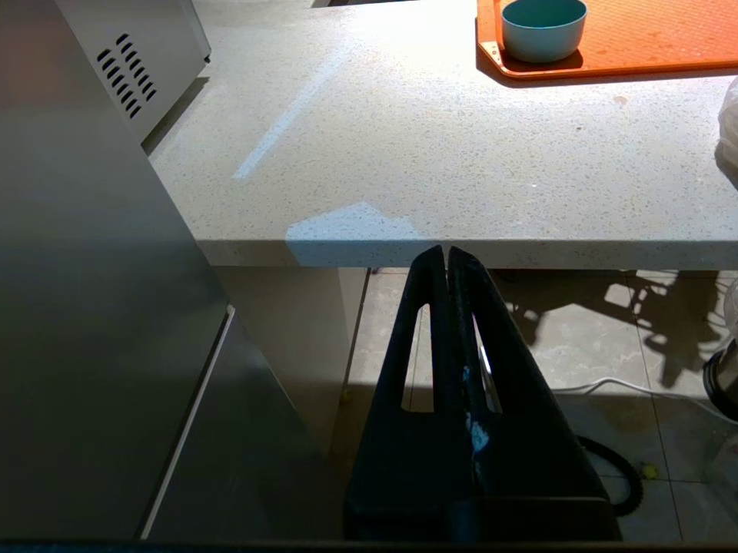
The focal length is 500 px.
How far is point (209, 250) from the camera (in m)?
0.502
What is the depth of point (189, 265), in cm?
41.7
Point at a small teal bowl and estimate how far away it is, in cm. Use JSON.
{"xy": [530, 47], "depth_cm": 63.4}
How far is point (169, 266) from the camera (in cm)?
38.8
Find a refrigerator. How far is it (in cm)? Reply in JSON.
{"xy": [106, 427], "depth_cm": 31.4}
